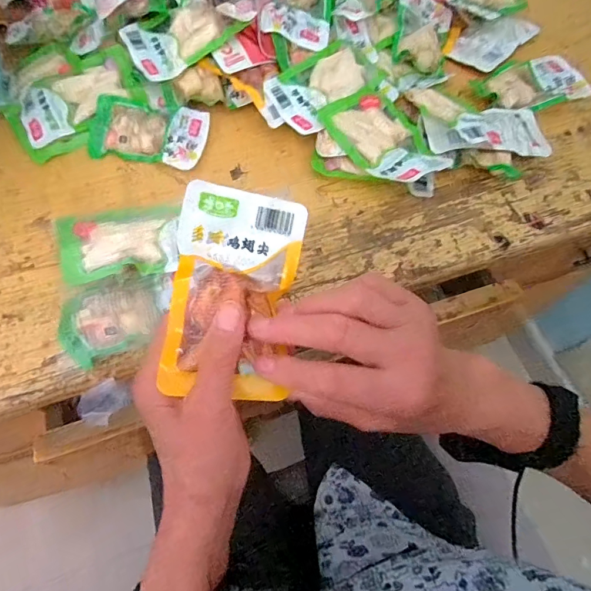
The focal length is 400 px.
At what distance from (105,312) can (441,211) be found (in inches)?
13.76

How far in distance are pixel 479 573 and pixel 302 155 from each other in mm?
418

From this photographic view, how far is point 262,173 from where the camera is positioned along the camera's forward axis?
17.48 inches

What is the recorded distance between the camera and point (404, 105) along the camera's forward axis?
45.5 cm

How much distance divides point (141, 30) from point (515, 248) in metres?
0.480

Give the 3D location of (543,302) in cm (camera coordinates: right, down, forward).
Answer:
(63.1, 1.9, 104.5)

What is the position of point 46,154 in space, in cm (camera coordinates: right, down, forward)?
(-27.6, -15.5, 43.3)

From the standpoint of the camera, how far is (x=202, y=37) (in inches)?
17.56

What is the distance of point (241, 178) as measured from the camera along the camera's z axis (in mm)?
440

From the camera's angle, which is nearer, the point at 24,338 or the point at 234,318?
the point at 234,318

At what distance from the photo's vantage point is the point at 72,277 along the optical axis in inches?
13.19

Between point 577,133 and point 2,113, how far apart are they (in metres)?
0.679

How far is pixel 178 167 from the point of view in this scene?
0.430 m

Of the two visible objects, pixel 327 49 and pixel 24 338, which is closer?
pixel 24 338

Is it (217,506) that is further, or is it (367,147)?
(367,147)

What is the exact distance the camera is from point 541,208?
0.439 m

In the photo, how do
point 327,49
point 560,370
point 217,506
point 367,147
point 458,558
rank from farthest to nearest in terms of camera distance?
point 560,370 > point 327,49 > point 367,147 > point 458,558 > point 217,506

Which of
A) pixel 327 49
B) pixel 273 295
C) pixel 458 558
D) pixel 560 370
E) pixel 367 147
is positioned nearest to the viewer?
pixel 273 295

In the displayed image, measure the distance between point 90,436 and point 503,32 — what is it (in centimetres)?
68.0

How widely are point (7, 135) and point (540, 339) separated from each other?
122.1 centimetres

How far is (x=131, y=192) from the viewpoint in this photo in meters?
0.424

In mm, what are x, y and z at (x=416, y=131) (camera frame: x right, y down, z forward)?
(130, -176, 438)

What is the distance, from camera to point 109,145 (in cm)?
43.3
